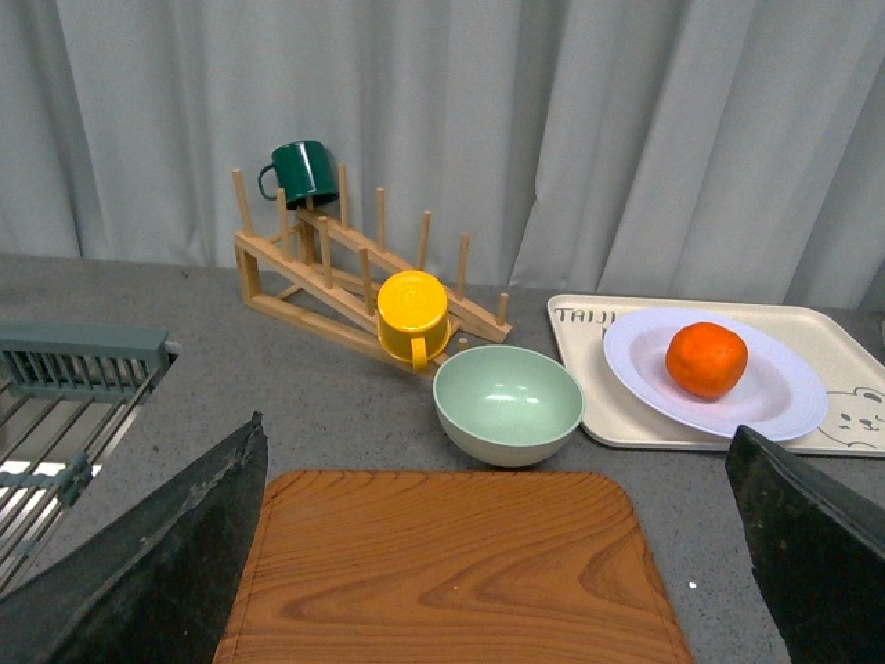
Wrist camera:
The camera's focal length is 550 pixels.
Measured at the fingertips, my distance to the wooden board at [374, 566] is 33 cm.
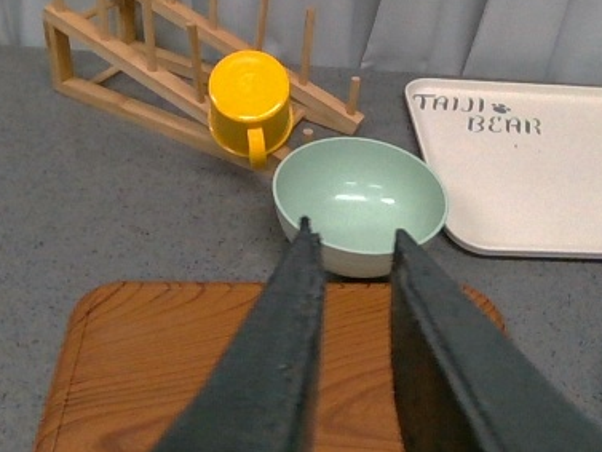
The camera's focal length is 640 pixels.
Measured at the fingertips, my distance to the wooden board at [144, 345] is 36 cm.
